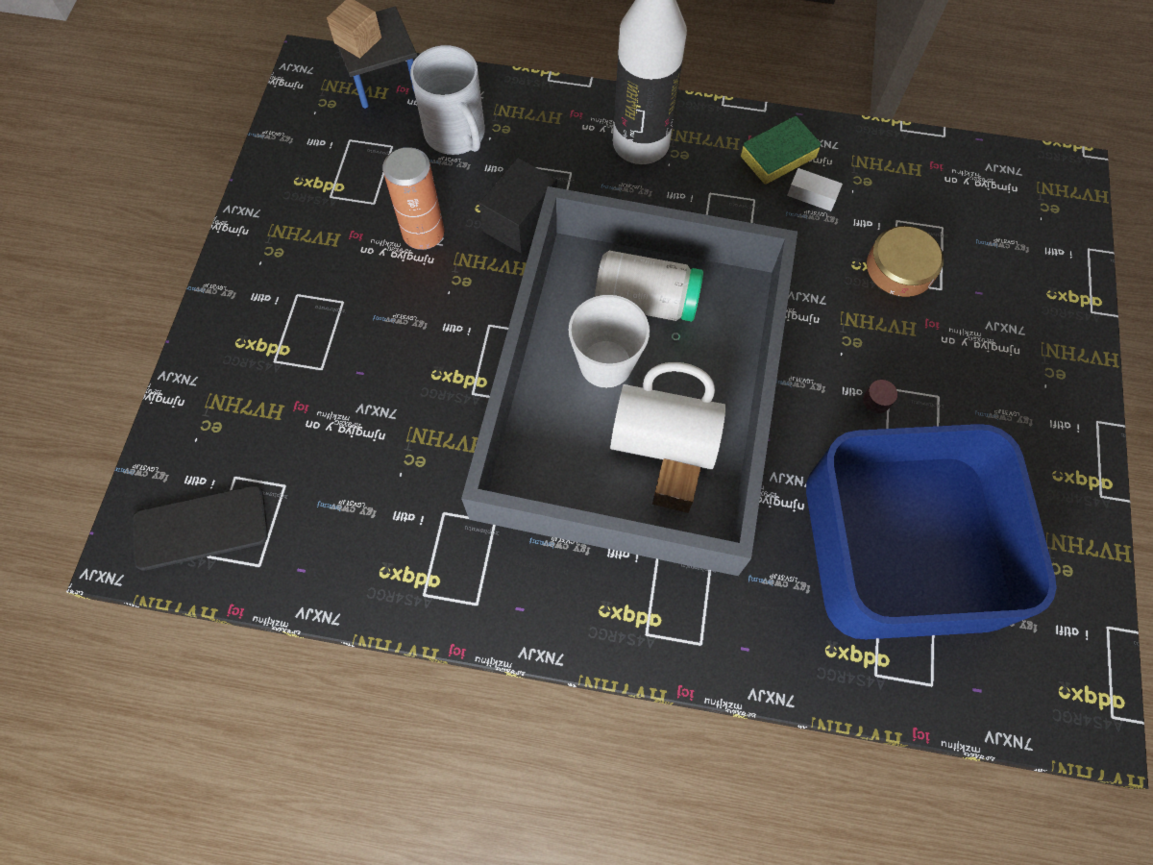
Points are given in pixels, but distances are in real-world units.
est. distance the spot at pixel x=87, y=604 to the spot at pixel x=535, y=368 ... 115.2cm
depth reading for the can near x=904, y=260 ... 107.5cm
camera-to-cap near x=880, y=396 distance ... 101.9cm
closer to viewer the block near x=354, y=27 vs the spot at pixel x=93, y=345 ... The block near x=354, y=27
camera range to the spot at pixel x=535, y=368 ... 105.2cm
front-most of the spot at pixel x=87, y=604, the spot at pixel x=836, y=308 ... The spot at pixel x=836, y=308
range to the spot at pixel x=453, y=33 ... 223.3cm
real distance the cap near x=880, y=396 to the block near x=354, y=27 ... 78.2cm
